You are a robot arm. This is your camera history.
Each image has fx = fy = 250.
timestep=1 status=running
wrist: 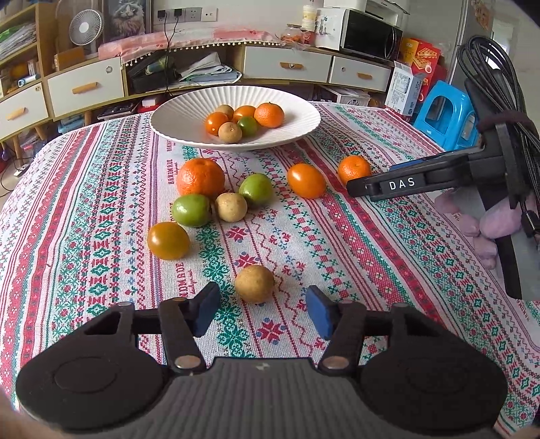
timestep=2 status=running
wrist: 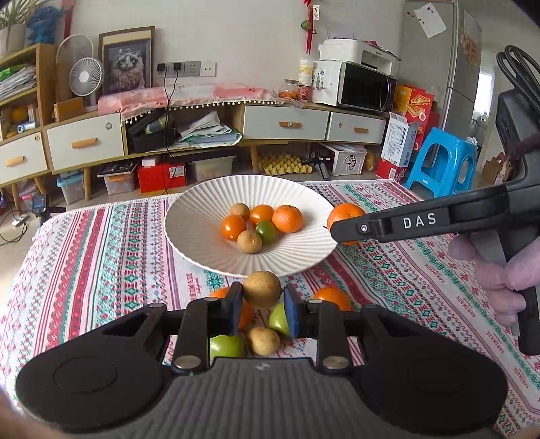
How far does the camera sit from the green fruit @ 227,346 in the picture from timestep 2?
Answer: 18.1 cm
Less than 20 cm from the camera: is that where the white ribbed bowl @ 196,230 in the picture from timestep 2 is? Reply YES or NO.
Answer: NO
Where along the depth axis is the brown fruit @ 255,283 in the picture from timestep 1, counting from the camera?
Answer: 14.8 cm
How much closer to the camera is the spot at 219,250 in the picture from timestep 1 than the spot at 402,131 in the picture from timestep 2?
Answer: 106.5 cm
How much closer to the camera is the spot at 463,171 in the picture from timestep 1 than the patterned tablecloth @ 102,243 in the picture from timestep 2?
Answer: 17.7 cm
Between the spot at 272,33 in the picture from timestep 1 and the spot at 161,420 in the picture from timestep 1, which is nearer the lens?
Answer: the spot at 161,420 in the picture from timestep 1
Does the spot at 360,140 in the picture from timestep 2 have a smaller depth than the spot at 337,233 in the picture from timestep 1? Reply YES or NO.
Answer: NO
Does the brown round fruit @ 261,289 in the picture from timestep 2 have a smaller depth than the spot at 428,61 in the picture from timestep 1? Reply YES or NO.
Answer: YES
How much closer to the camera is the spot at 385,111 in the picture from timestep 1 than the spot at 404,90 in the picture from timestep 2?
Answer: 78.7 cm
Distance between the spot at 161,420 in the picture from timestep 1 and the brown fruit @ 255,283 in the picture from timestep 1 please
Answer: 11.2 cm
